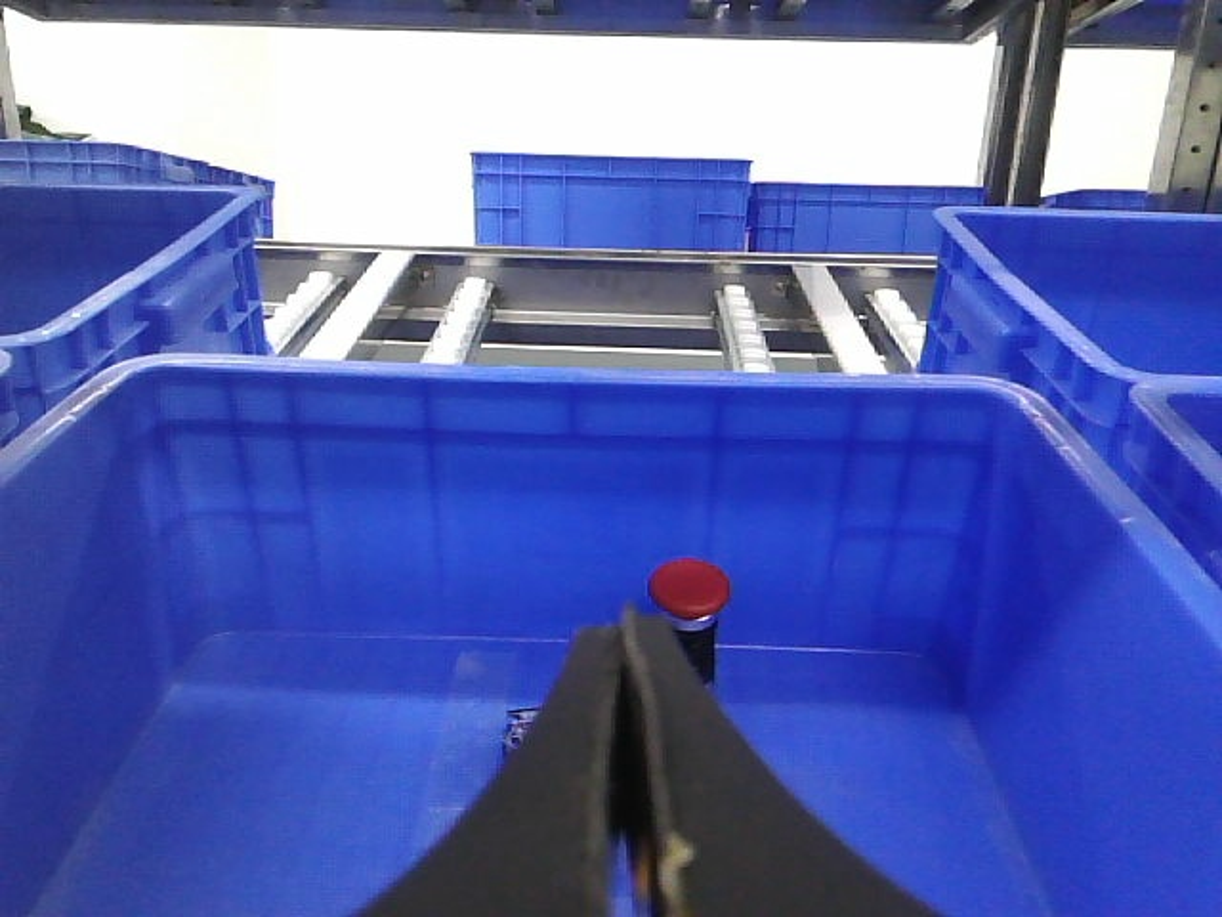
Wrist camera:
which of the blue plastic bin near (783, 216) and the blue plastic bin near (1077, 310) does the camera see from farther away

the blue plastic bin near (783, 216)

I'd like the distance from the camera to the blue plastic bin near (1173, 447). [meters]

0.39 m

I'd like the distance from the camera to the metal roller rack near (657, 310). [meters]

1.08 m

